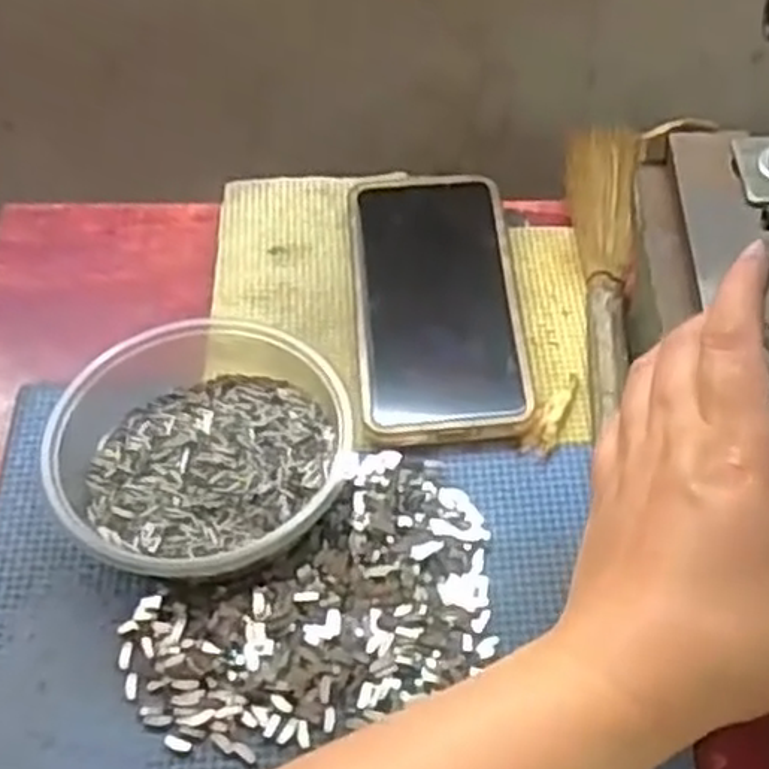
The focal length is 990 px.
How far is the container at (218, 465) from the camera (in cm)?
39.8
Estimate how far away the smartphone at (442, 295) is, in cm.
46.5
